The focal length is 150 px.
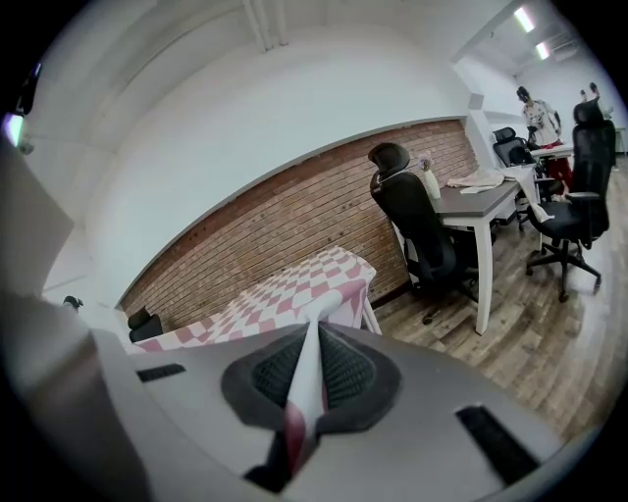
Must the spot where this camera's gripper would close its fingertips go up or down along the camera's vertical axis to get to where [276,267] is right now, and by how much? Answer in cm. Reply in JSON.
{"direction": "down", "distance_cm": 6.7}

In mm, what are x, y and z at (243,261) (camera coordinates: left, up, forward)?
(619, -73, 1181)

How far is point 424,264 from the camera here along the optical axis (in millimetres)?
780

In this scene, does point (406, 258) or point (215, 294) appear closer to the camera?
point (406, 258)

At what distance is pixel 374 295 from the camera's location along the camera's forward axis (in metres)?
1.29

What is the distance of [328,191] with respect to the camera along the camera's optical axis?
1113 millimetres

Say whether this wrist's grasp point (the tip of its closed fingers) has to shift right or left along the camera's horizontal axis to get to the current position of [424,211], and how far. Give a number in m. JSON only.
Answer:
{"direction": "right", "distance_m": 0.509}

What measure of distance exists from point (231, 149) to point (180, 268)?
121.1 cm

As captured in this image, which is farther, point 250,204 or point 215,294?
point 215,294

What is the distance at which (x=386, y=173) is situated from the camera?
2.384 ft

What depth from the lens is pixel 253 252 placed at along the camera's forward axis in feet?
3.85

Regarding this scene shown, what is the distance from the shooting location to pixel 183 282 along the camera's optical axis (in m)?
1.20

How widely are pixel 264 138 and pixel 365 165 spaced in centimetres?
81.2

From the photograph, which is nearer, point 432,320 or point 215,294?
point 432,320

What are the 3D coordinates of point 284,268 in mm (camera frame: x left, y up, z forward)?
(271, -128, 1204)

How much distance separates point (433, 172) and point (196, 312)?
9.116 feet

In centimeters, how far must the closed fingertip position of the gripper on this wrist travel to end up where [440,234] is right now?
83.0

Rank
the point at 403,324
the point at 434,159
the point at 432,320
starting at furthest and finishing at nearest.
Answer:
the point at 434,159 → the point at 403,324 → the point at 432,320

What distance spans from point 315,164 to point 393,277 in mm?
1193

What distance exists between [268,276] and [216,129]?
51.27 inches

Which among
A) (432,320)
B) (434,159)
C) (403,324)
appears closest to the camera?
(432,320)

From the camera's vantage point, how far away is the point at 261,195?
109.5cm

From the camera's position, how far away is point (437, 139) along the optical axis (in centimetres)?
104.7

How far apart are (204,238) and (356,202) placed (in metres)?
1.35

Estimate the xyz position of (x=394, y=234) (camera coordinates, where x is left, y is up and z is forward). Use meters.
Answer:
(-0.675, 0.155, 1.194)

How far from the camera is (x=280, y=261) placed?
119.3 cm

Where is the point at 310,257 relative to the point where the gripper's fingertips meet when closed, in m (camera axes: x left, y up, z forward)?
(0.044, 0.015, 1.094)
